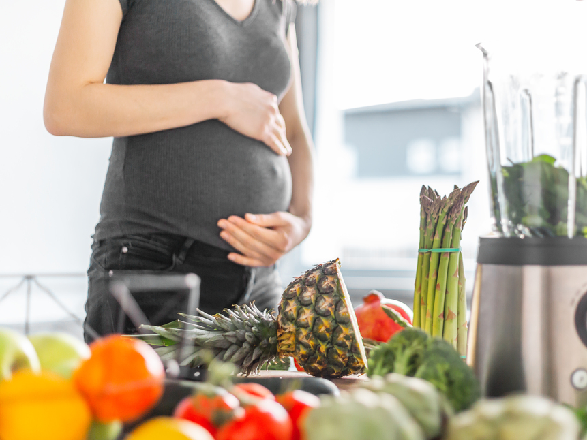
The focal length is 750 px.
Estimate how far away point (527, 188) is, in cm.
75.1
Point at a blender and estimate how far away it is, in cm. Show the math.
Location: (557, 223)
Opposite edges: (554, 398), (560, 43)
Size in pixels = √((560 - 554)² + (398 - 43)²) = 355 px
Real size ≈ 34.6 cm
Depth = focal length · real size / size in pixels = 750 · 34.6 / 355 = 73.1 cm
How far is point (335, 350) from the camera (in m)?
0.942
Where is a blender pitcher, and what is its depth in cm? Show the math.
Location: (559, 137)
Opposite edges: (553, 236), (566, 43)
Size in pixels = √((566 - 553)² + (236 - 43)²) = 193 px
Real size ≈ 20.9 cm
Depth = focal length · real size / size in pixels = 750 · 20.9 / 193 = 81.2 cm
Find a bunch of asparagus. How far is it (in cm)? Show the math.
Location: (442, 267)
Opposite edges: (441, 336), (455, 185)
Size in pixels = √((455 - 441)² + (336 - 185)²) = 152 px
Real size ≈ 19.2 cm
Depth = focal length · real size / size in pixels = 750 · 19.2 / 152 = 94.7 cm
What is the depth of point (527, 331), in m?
0.700
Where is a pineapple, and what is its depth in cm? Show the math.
Location: (271, 336)
Opposite edges: (138, 336), (355, 322)
Size in pixels = √((355 - 138)² + (336 - 322)²) = 217 px
Real size ≈ 27.7 cm
Depth = focal length · real size / size in pixels = 750 · 27.7 / 217 = 95.7 cm
